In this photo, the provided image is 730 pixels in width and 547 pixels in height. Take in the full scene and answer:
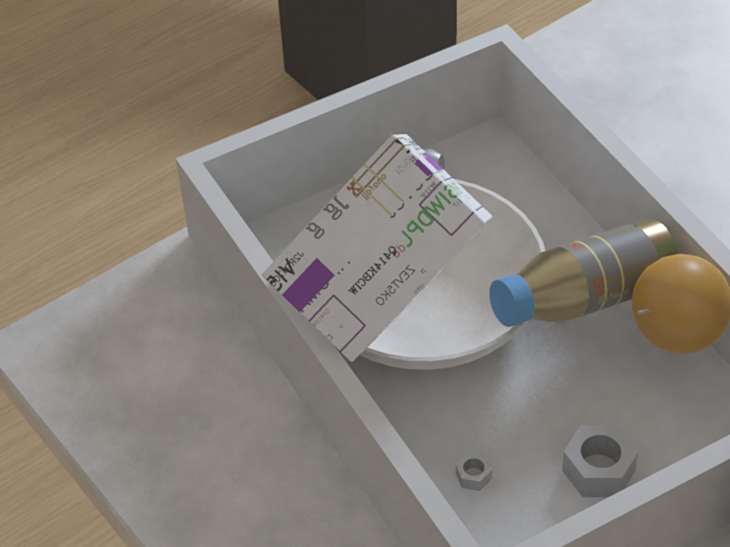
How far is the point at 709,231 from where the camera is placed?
1044 millimetres

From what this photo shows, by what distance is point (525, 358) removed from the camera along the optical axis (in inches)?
42.26

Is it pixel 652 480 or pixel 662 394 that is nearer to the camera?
pixel 652 480

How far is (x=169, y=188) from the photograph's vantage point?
234.3cm

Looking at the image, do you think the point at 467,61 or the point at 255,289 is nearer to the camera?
the point at 255,289

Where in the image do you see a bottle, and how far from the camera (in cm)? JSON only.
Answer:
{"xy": [581, 275], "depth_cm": 101.3}

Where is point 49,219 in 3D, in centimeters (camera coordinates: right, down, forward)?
(-43.6, -7.5, 231.1)

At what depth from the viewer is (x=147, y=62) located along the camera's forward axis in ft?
8.276

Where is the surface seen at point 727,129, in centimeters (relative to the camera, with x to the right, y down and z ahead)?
(26.3, -10.5, 121.2)

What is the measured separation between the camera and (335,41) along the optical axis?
7.567 ft

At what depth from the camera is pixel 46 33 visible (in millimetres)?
2577

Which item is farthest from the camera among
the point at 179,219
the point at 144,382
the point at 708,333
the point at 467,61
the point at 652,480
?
the point at 179,219

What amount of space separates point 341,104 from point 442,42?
1.226m

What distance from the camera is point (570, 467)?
999 millimetres

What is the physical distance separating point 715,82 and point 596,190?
17.7 cm

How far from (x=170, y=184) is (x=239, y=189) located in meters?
1.227

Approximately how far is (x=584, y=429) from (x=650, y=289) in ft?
0.307

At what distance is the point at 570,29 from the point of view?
50.89 inches
